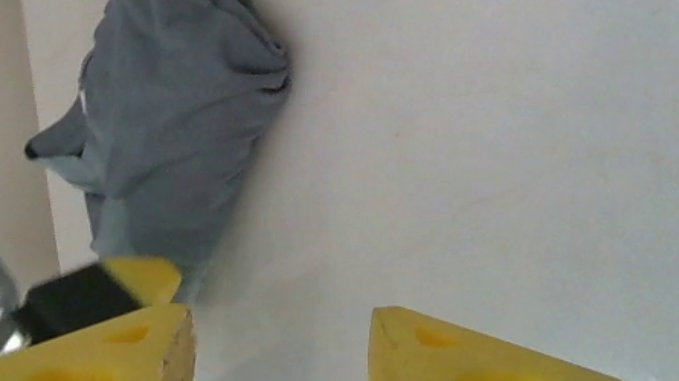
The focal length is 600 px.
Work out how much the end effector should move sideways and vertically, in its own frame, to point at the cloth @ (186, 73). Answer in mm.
47 left / 43 down
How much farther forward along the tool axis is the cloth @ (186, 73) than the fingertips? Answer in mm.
213
